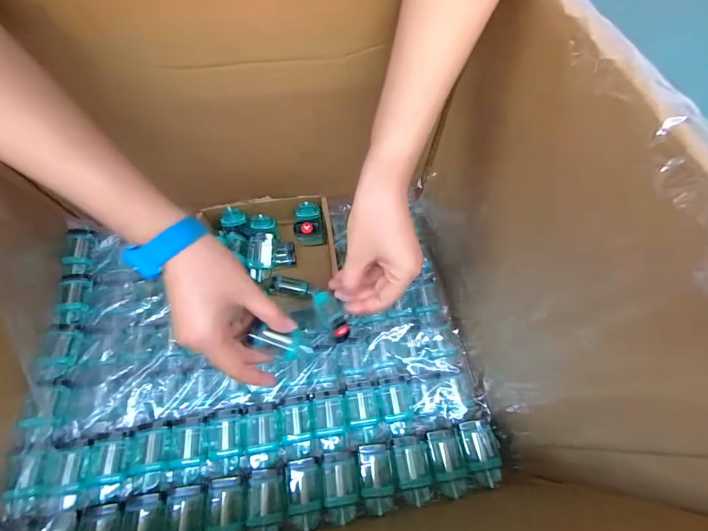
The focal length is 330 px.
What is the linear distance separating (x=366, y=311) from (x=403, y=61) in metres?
0.211

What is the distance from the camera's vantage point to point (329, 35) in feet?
1.191

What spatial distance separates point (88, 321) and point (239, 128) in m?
0.294

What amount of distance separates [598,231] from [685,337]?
77mm

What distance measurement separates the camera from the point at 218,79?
36.4 cm

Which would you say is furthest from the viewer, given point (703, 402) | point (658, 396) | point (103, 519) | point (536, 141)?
point (103, 519)

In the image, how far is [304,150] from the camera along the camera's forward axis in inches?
16.27

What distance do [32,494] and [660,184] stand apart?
54.0 centimetres

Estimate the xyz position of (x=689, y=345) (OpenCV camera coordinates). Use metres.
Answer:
(0.174, 0.041, 0.171)

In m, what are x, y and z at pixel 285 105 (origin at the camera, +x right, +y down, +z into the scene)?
(-0.081, -0.191, 0.393)

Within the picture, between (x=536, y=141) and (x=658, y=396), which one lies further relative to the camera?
(x=536, y=141)

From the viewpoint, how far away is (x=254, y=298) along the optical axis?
0.890 ft

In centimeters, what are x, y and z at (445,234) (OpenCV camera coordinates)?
(11.4, -3.8, 40.9)

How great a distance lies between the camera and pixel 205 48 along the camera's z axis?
0.348 m

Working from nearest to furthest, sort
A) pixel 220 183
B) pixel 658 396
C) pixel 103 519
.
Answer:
pixel 658 396
pixel 103 519
pixel 220 183

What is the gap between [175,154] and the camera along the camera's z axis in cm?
36.4

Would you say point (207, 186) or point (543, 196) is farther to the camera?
point (207, 186)

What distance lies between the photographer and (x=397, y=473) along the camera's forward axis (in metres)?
0.329

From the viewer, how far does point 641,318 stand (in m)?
0.199

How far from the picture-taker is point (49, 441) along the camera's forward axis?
0.325 meters

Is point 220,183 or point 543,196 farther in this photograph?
point 220,183

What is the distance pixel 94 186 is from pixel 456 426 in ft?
1.269

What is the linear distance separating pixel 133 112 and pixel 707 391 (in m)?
0.482
